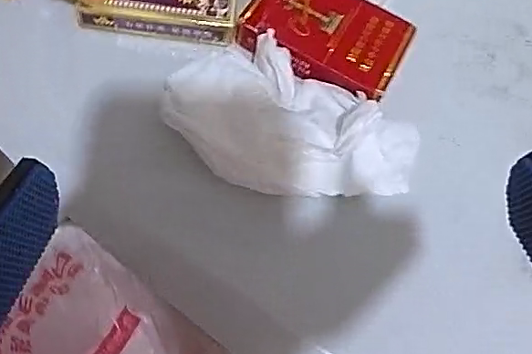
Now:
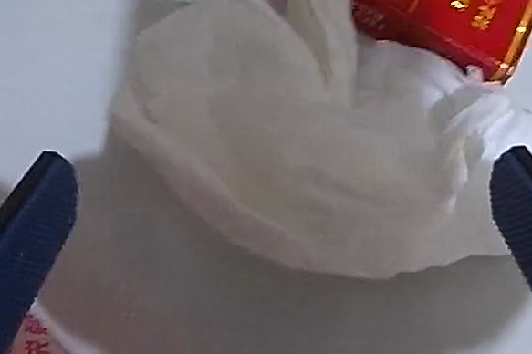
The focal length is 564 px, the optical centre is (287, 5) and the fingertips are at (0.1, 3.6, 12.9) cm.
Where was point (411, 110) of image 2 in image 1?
[327, 118]
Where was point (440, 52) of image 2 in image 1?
[340, 85]
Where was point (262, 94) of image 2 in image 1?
[246, 103]
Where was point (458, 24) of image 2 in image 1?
[351, 69]
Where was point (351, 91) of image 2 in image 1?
[292, 104]
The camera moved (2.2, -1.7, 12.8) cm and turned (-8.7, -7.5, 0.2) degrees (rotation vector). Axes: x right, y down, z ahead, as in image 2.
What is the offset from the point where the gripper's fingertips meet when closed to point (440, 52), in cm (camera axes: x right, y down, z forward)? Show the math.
In image 1: (340, 85)
Lens distortion: small
Corrected for the turn = (340, 85) rotated by (8.7, 7.5, -0.2) degrees = (415, -1)
Disparity in y = -1 - 52 = -53 px
Pixels from centre = -1 - 5 = -6 px
Depth = (focal length * move down - pixels from centre * move ahead) / disparity = (564 * (-1.7) - (-6) * 12.8) / (-53) = (-958.8 - (-76.8)) / (-53) = -882 / (-53) = 16.6 cm
Right of the camera = (x - centre x) * depth / focal length = (440 - 287) * 16.6 / 564 = 4.5 cm
Down from the camera = (y - centre y) * depth / focal length = (52 - 5) * 16.6 / 564 = 1.4 cm
Offset = (right, down, depth) - fingertips = (4.5, 1.4, 16.6) - (0.1, 3.6, 12.9) = (4.4, -2.2, 3.7) cm
Between the fingers? no
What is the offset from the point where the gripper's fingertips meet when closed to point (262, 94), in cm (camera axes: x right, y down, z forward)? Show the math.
In image 1: (246, 103)
Lens distortion: small
Corrected for the turn = (246, 103) rotated by (8.7, 7.5, -0.2) degrees = (320, 16)
Disparity in y = 16 - 94 = -78 px
Pixels from centre = 16 - 5 = 11 px
Depth = (focal length * move down - pixels from centre * move ahead) / disparity = (564 * (-1.7) - 11 * 12.8) / (-78) = (-958.8 - 140.8) / (-78) = -1099.6 / (-78) = 14.1 cm
Right of the camera = (x - centre x) * depth / focal length = (262 - 287) * 14.1 / 564 = -0.6 cm
Down from the camera = (y - centre y) * depth / focal length = (94 - 5) * 14.1 / 564 = 2.2 cm
Offset = (right, down, depth) - fingertips = (-0.6, 2.2, 14.1) - (0.1, 3.6, 12.9) = (-0.7, -1.4, 1.2) cm
Between the fingers? no
